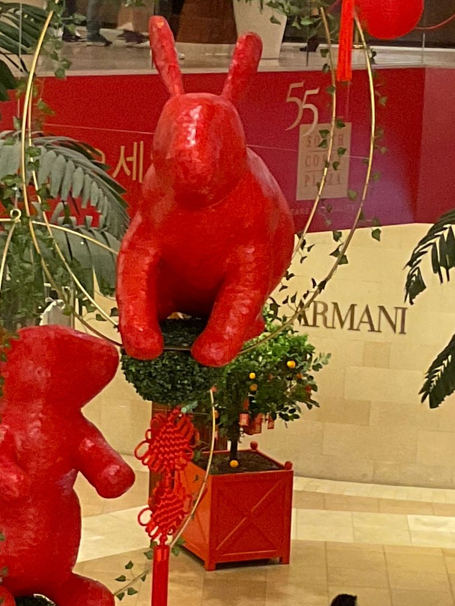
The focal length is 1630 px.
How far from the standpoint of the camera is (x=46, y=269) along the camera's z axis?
3.10 meters

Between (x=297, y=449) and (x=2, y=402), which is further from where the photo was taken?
(x=297, y=449)

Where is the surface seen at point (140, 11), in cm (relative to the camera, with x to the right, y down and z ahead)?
(-27, -91, 510)

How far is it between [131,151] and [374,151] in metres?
0.54

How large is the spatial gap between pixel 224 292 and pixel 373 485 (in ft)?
36.7

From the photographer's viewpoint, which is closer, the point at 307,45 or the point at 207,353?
the point at 207,353

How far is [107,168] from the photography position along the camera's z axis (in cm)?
478

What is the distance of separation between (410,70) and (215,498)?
3.21 meters

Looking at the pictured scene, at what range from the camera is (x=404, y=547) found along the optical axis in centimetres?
1212

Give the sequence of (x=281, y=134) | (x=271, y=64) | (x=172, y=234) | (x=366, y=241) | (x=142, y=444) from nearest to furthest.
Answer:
(x=172, y=234)
(x=142, y=444)
(x=281, y=134)
(x=271, y=64)
(x=366, y=241)

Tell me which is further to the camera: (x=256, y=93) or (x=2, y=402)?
(x=256, y=93)

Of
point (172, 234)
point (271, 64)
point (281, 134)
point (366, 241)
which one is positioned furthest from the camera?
point (366, 241)

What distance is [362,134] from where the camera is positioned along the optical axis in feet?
27.6

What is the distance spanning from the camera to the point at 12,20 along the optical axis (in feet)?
16.9

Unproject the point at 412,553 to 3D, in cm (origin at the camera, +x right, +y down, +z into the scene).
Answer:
(135, 184, 1200)

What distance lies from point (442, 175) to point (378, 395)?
320 centimetres

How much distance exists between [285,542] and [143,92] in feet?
18.3

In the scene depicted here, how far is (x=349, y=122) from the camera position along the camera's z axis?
3936 millimetres

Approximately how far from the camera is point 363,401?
13.6 metres

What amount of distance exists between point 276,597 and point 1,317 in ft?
27.0

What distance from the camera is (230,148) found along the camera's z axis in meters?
2.64

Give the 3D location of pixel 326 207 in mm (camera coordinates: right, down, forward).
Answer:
(219, -213, 3650)

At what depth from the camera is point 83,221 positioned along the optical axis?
14.8 feet
